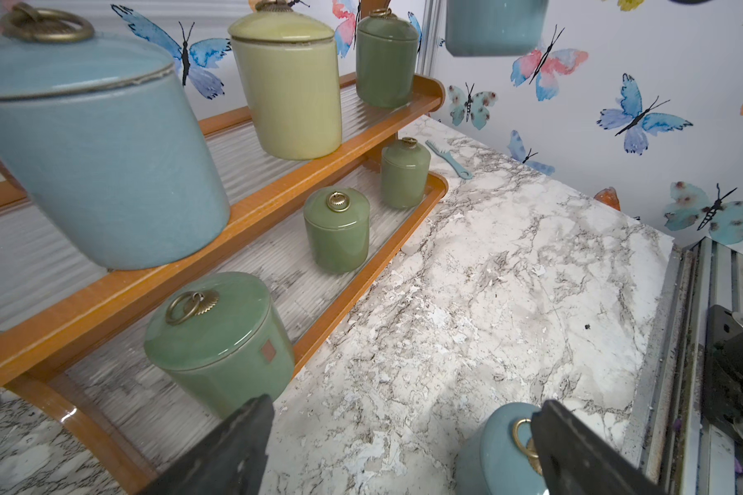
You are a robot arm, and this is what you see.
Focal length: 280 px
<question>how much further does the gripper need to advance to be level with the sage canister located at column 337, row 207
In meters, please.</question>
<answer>Around 0.225 m.</answer>
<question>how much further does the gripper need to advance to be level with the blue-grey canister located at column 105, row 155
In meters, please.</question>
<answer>Around 0.058 m.</answer>
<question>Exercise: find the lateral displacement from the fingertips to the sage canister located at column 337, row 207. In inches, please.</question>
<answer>Left 2.7 in.</answer>
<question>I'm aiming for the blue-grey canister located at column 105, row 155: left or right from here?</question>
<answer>Left.</answer>
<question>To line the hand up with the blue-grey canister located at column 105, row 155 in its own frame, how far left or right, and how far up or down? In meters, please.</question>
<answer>Left 0.123 m and up 0.069 m.</answer>
